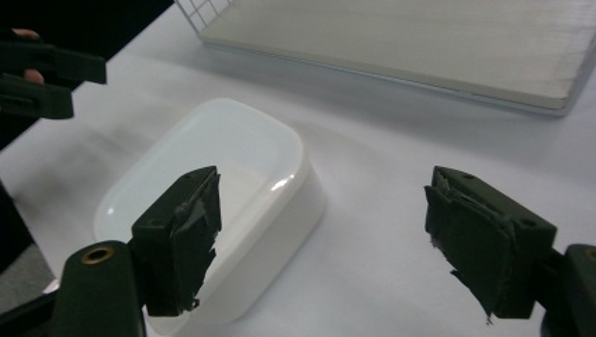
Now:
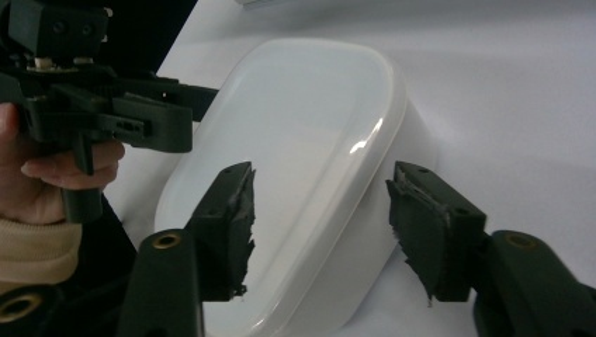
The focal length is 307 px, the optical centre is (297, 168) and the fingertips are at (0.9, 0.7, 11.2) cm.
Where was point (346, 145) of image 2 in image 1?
[270, 183]
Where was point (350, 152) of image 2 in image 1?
[272, 189]
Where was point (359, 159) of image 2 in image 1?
[276, 195]
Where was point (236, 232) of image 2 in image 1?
[187, 242]
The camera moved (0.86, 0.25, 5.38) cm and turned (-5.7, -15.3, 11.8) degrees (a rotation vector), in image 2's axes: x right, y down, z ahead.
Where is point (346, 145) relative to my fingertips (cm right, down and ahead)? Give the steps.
Same point in image 1: (270, 183)
Lens distortion: small
Corrected for the turn = (270, 183) rotated by (5.7, 15.3, -11.8) degrees = (353, 149)
Shift in x = 353 − 346 = 7 px, too small to triangulate
Estimated depth ≈ 10.6 cm
Right of the camera = (x − centre x) × depth / focal length = (346 − 297) × 10.6 / 307 = 1.7 cm
Down from the camera = (y − centre y) × depth / focal length = (145 − 168) × 10.6 / 307 = -0.8 cm
Offset = (right, down, depth) − fingertips = (1.7, -0.8, 10.6) − (0.9, 0.7, 11.2) = (0.8, -1.5, -0.6) cm
Between the fingers? maybe
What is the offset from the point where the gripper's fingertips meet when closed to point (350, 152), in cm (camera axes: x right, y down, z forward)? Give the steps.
Same point in image 1: (272, 189)
Lens distortion: small
Corrected for the turn = (272, 189) rotated by (5.7, 15.3, -11.8) degrees = (356, 155)
Shift in x = 356 − 350 = 6 px, too small to triangulate
Estimated depth ≈ 10.4 cm
Right of the camera = (x − centre x) × depth / focal length = (350 − 297) × 10.4 / 307 = 1.8 cm
Down from the camera = (y − centre y) × depth / focal length = (152 − 168) × 10.4 / 307 = -0.5 cm
Offset = (right, down, depth) − fingertips = (1.8, -0.5, 10.4) − (0.9, 0.7, 11.2) = (0.9, -1.2, -0.8) cm
Between the fingers? maybe
